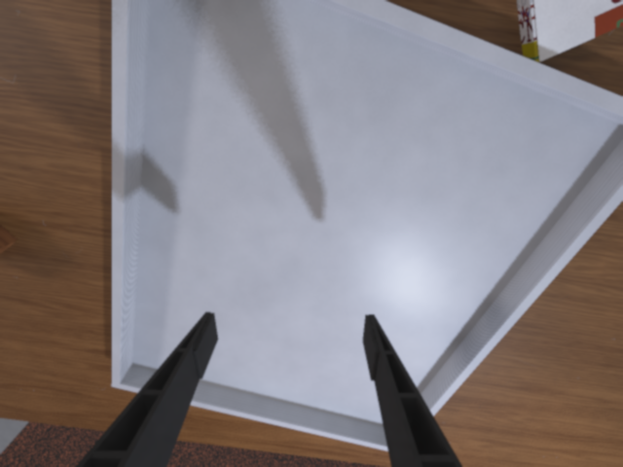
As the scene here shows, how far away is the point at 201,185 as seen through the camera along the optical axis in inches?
6.97

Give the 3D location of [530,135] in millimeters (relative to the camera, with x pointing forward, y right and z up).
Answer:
(156, 119, 53)

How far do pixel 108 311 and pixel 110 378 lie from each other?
8.7 centimetres

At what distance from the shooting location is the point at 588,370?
0.781ft

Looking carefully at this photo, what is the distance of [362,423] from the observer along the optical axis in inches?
10.88

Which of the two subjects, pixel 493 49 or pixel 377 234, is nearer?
pixel 493 49

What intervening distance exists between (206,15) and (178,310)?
19.4 cm

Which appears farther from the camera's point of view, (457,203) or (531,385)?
(531,385)

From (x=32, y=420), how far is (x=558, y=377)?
0.518m

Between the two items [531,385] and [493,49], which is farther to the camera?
[531,385]

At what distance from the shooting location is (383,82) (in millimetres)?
148

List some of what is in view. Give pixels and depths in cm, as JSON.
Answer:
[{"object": "tray", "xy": [338, 197], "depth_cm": 17.7}]

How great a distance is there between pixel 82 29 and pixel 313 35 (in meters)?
0.118

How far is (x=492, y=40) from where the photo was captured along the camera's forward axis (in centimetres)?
14.0

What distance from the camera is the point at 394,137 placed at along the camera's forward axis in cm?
16.0

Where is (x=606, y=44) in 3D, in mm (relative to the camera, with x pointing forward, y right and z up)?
(139, 143, 92)

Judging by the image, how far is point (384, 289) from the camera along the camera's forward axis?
206mm

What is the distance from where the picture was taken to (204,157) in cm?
16.9
